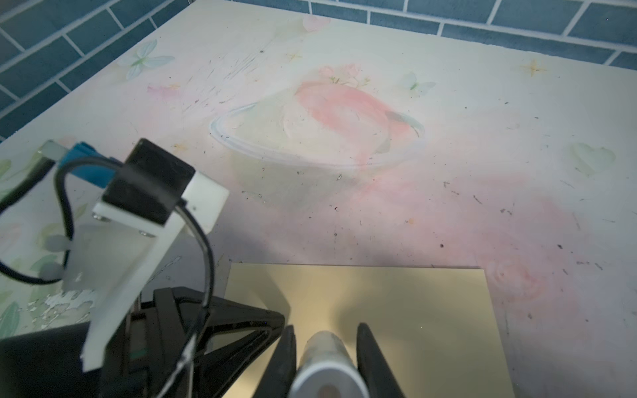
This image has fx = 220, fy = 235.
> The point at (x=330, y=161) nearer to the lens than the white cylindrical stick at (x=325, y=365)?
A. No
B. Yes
A
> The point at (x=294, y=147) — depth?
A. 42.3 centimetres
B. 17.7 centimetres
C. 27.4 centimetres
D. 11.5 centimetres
C
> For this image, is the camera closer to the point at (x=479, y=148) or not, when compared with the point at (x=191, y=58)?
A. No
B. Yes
B
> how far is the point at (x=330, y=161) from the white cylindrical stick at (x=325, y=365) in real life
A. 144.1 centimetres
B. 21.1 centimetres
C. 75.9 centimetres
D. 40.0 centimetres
B
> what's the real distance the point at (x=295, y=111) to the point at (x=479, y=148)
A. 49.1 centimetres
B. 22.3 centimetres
B
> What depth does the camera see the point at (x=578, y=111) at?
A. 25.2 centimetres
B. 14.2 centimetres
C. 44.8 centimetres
A
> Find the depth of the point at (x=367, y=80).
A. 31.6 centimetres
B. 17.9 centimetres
A
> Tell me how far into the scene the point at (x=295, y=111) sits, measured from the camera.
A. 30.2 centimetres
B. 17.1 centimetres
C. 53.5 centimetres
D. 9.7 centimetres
A
